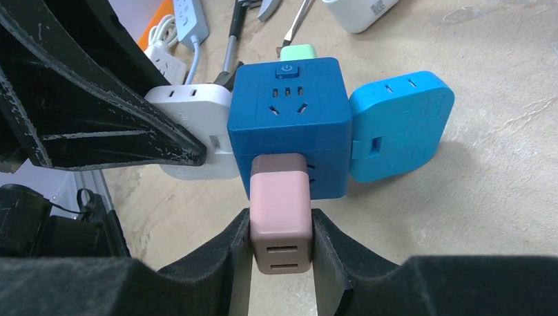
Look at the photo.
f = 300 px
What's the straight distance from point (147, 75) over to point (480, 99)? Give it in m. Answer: 0.201
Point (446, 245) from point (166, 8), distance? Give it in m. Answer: 0.615
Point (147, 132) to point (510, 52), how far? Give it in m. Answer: 0.222
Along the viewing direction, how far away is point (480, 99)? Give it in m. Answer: 0.183
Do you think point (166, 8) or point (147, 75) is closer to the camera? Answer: point (147, 75)
